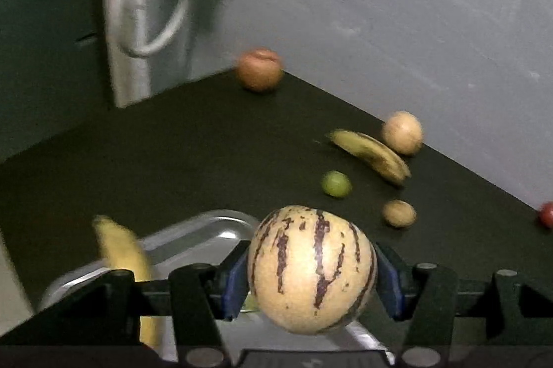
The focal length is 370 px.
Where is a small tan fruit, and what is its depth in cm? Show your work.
Pixel: (399, 212)
Edges: (383, 217), (414, 210)
Span in the image = sqrt((414 - 383)^2 + (217 - 210)^2) = 32 px
Real span: about 3.1 cm
Distance = focal length * real span / span in the image = 370 * 3.1 / 32 = 35.8 cm
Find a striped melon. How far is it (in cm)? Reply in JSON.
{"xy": [310, 262], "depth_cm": 11.9}
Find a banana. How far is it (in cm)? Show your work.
Pixel: (360, 145)
Edges: (338, 129), (407, 177)
Span in the image = sqrt((407 - 338)^2 + (177 - 129)^2) = 84 px
Real span: about 10.0 cm
Distance = focal length * real span / span in the image = 370 * 10.0 / 84 = 44.0 cm
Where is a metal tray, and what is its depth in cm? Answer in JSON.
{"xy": [205, 237], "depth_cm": 31.3}
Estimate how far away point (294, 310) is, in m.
0.118
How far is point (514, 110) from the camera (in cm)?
40.0
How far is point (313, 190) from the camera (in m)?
0.390
